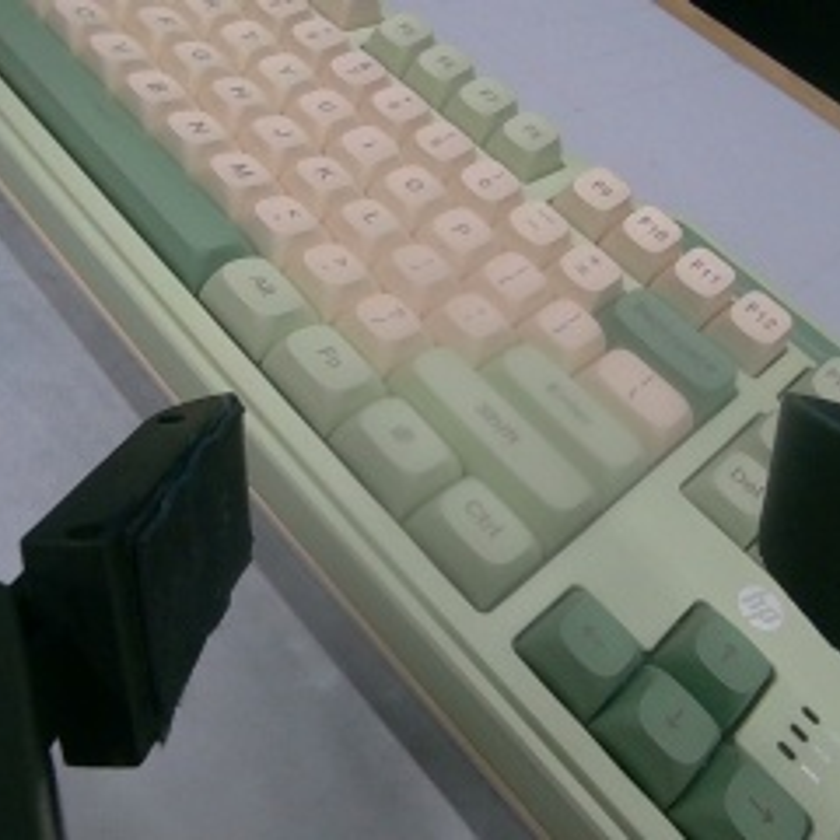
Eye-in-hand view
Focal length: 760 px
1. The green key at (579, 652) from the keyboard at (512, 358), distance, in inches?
2.7 inches or so.
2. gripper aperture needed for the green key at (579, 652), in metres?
Probably around 0.018 metres.
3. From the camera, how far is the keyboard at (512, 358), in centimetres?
Maybe 17.3 centimetres.
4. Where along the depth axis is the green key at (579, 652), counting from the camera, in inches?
Looks like 5.3 inches.
